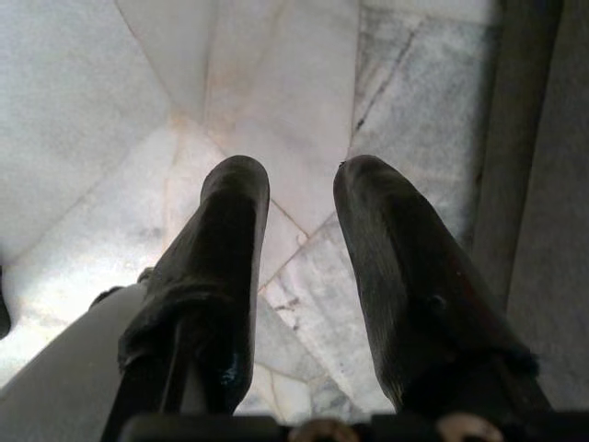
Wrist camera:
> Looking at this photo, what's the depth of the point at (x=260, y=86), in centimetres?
63.6 centimetres
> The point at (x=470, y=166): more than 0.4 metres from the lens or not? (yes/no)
Yes
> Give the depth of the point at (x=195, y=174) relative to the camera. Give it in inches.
25.0 inches
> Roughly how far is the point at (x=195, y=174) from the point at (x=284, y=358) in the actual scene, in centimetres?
38.8 centimetres
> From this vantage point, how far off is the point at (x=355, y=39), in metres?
0.655 metres
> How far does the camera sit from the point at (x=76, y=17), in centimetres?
58.7 centimetres
